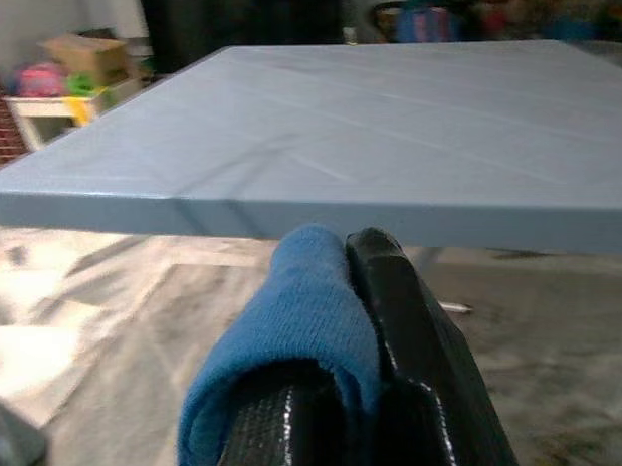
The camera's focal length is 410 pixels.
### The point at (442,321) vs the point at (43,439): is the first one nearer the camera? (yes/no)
yes

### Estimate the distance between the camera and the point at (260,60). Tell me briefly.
Depth: 84.3 centimeters.

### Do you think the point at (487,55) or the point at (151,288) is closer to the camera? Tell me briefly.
Closer: the point at (487,55)

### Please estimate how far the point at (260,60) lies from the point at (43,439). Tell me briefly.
I'd say 95.4 centimeters.

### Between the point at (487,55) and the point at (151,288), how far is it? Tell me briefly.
Somewhere around 115.2 centimeters.

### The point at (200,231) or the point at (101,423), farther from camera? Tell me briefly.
That's the point at (101,423).

